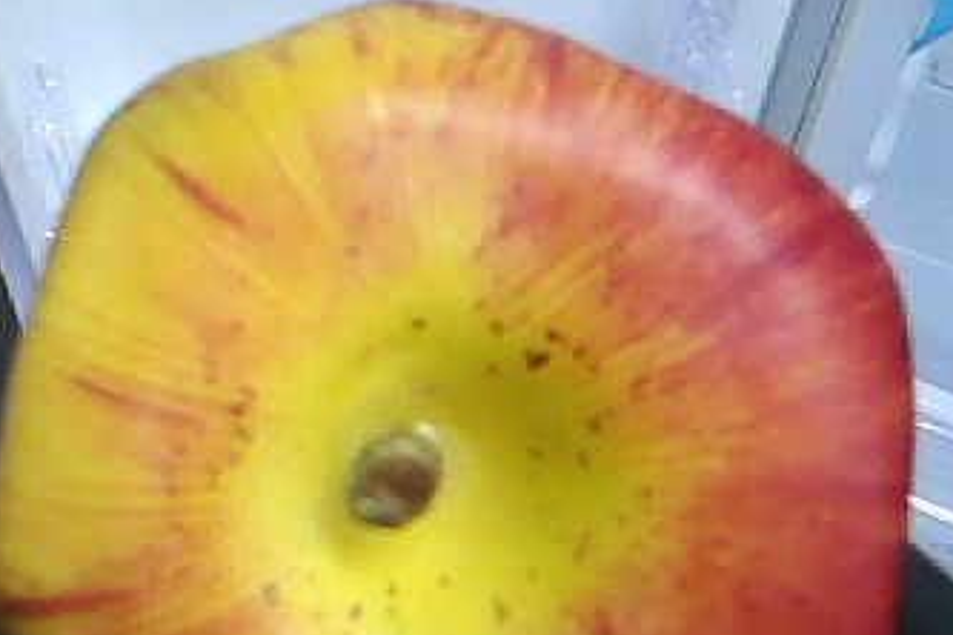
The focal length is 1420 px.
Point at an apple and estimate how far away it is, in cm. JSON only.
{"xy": [442, 539], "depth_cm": 9.6}
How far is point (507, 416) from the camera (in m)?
0.096
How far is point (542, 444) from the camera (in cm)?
9.6
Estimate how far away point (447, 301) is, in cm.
9.5
